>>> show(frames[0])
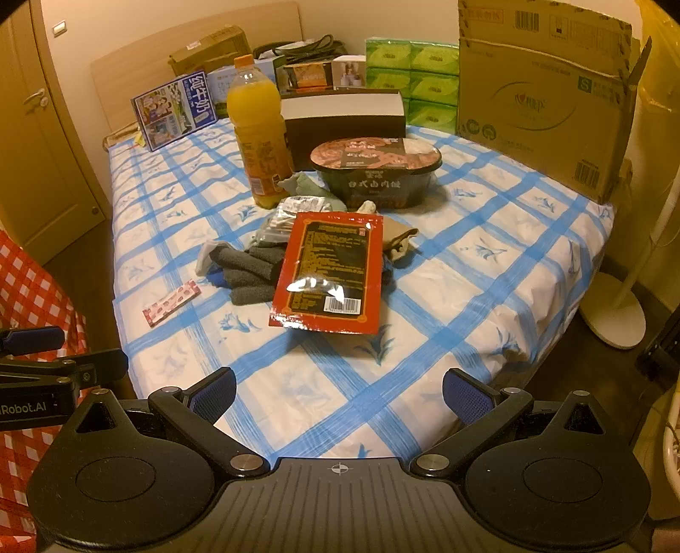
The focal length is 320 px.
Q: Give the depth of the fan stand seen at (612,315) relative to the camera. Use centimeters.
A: 78.8
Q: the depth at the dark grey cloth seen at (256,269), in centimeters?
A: 39.2
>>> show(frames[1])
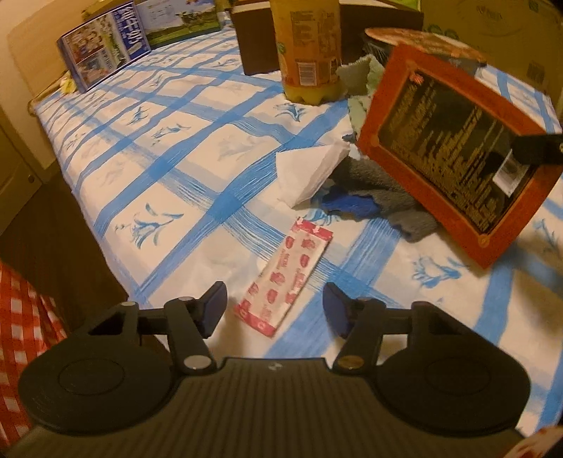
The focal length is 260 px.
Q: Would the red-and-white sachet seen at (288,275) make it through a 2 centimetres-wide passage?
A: No.
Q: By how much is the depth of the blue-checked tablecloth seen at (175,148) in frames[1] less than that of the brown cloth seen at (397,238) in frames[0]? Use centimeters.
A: 11.2
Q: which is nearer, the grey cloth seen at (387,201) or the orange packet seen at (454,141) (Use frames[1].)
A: orange packet
